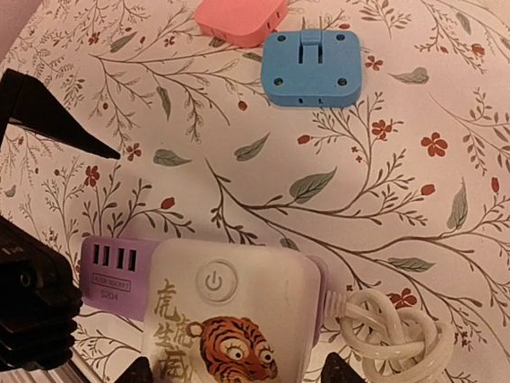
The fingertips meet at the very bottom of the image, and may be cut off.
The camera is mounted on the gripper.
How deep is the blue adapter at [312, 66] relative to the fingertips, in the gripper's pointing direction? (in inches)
I'd say 5.2in.
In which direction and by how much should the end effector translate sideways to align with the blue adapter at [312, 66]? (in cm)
Should be 4.9cm right.
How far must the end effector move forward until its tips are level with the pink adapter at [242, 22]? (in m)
0.171m.
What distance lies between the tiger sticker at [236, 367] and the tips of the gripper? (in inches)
0.5in away.
